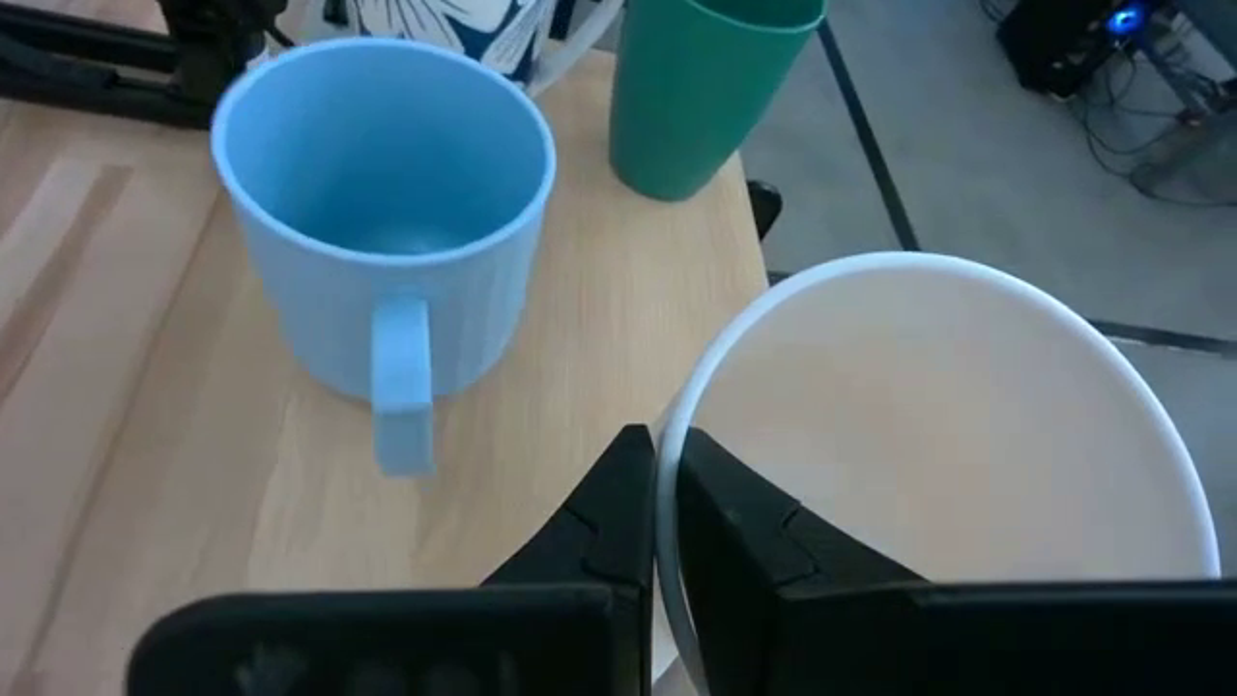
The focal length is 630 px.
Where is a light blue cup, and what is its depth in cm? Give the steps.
Location: (383, 145)
Endpoints: (337, 42), (477, 380)
Size in pixels = sqrt((477 - 337)^2 + (380 - 42)^2) = 366 px
Physical size: about 10.9 cm
Depth = focal length * physical size / size in pixels = 630 * 10.9 / 366 = 18.8 cm
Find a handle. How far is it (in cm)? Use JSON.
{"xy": [401, 389], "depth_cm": 14.3}
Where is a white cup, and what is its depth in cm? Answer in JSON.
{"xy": [917, 393], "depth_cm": 13.9}
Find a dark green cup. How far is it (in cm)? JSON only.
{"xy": [706, 49], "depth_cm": 23.5}
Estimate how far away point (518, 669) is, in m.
0.04
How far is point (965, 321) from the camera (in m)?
0.13
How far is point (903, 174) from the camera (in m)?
2.15
